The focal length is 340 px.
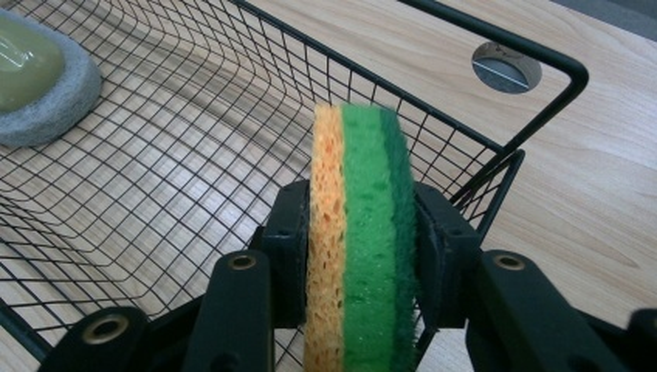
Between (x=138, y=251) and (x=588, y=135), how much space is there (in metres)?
0.29

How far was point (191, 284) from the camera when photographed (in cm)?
17.8

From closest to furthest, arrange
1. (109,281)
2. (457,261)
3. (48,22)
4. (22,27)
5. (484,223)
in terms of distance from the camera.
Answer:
(457,261) < (484,223) < (109,281) < (22,27) < (48,22)

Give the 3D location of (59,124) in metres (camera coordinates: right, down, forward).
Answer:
(-0.164, -0.037, 0.205)

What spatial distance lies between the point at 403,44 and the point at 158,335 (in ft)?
0.81

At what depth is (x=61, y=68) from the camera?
20.5cm

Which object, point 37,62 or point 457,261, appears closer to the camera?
point 457,261

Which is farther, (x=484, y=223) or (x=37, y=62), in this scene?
(x=37, y=62)

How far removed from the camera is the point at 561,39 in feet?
0.83

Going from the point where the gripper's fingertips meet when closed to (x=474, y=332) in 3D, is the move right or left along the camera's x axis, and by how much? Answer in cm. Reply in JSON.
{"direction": "right", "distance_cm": 2.2}

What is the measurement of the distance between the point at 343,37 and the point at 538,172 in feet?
0.53

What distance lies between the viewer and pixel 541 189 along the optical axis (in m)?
0.20

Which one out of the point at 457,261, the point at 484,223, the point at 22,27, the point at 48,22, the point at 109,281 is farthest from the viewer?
the point at 48,22

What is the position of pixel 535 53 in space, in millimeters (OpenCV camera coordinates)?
(54, -34, 87)

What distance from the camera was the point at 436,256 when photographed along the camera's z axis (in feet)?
0.24

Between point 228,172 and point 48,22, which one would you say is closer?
point 228,172

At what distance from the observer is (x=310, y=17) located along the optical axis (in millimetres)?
258

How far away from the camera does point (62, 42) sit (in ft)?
0.71

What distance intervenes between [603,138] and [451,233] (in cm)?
21.5

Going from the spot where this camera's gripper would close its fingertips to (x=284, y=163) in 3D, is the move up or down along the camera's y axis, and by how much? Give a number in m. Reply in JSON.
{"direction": "up", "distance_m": 0.020}

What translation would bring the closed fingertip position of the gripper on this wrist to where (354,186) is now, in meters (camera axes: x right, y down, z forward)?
(-0.002, -0.006, -0.029)

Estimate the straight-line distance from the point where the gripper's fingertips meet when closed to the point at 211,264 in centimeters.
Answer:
10.7

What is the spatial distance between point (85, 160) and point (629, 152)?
344 mm

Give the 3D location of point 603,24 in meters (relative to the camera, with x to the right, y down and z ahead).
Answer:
(0.214, -0.125, 0.259)

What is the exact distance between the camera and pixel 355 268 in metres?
0.07

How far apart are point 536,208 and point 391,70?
0.13 metres

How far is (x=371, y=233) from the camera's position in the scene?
3.05 inches
